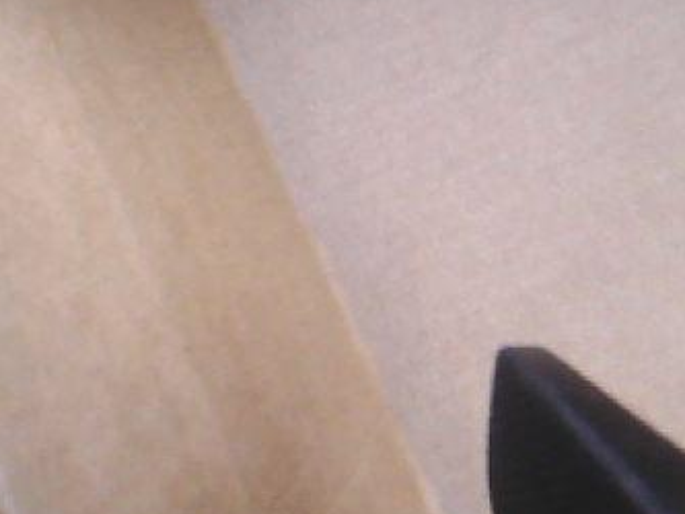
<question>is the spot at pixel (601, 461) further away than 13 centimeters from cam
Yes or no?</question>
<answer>no</answer>
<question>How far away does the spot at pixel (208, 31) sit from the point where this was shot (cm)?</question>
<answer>around 19.1 centimeters</answer>
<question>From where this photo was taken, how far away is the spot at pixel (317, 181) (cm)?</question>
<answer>around 20.2 centimeters</answer>
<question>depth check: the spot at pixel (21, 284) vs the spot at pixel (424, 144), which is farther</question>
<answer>the spot at pixel (424, 144)</answer>
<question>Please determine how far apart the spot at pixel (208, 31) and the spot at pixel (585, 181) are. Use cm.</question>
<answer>around 8.0 centimeters</answer>
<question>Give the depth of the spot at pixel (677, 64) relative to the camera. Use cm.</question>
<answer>around 20.8 centimeters</answer>
